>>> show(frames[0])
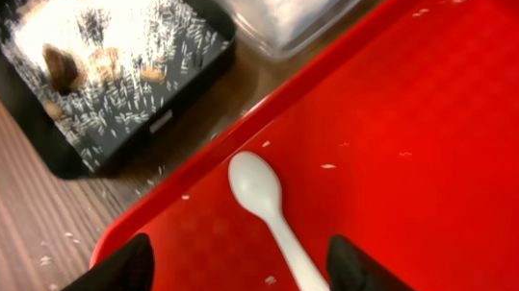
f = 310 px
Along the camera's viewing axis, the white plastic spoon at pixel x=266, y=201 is 231 mm out.
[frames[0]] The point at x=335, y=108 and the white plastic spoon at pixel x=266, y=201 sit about 92 mm from each other.
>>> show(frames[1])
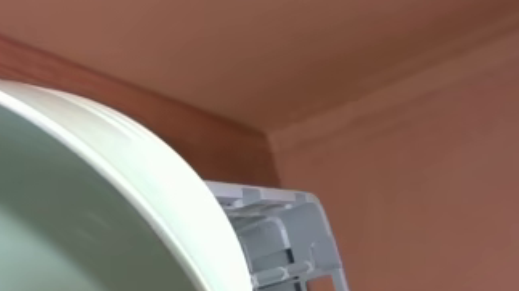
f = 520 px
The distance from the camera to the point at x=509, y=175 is 572 mm.
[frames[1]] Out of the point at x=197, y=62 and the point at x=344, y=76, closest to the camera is the point at x=197, y=62.
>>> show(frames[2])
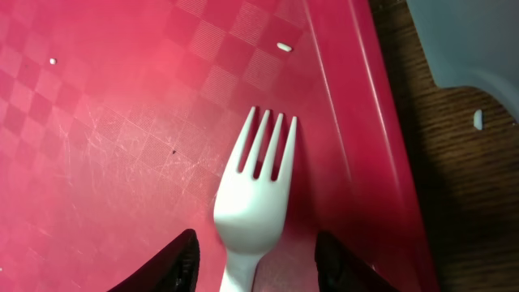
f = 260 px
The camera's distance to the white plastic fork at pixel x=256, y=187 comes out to 92 mm.
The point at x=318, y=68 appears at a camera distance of 92 mm.
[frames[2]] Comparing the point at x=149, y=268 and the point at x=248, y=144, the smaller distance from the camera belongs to the point at x=149, y=268.
